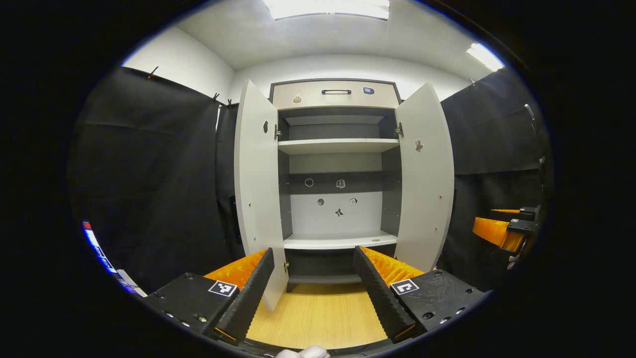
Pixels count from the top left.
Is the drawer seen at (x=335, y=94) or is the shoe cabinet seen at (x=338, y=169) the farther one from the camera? the shoe cabinet
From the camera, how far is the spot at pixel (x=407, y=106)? about 15.7 inches
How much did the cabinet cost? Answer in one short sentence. The photo doesn't show what the cabinet cost, so I can't tell.
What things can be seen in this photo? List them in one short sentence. There is an open cabinet with shelves and a top drawer, dark curtains, ceiling lights, a wooden surface, and a black and orange gripper with coded tags.
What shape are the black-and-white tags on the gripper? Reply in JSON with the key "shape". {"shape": "square"}
